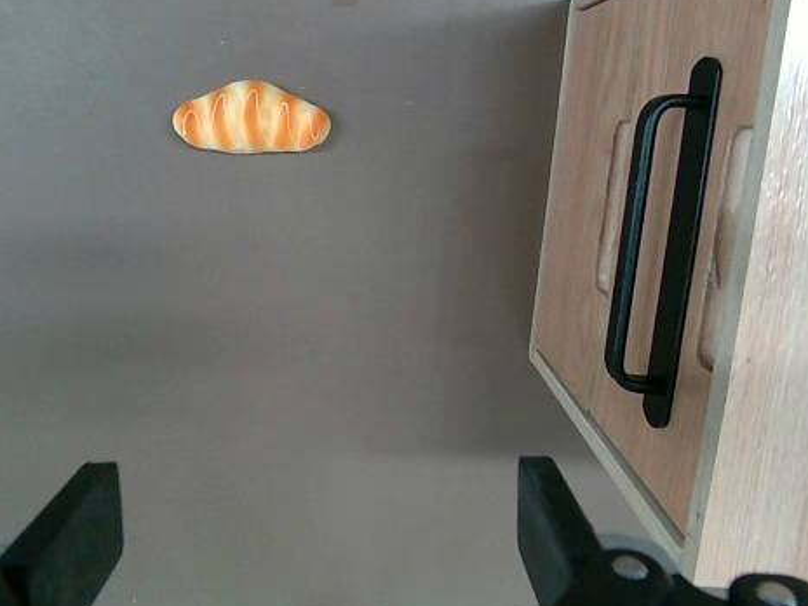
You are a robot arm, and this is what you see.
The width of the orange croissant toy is 62 millimetres.
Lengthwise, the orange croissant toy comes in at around 133 millimetres.
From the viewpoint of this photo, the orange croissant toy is 580 millimetres away.
